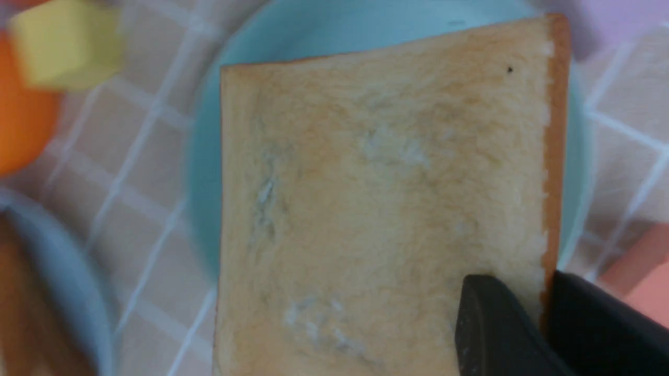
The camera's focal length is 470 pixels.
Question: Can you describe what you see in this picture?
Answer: A flat, square, tan piece that looks like a slice of bread is close to my camera by my dark gripper, with a light blue plate, colourful blocks and other blurry items on a tiled surface behind it.

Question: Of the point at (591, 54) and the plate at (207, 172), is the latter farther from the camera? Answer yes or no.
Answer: Yes

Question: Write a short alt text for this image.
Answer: A bread-like slice at a robot's gripper above a blurry light blue plate.

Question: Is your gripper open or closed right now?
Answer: Mostly closed, apparently on the slice's edge

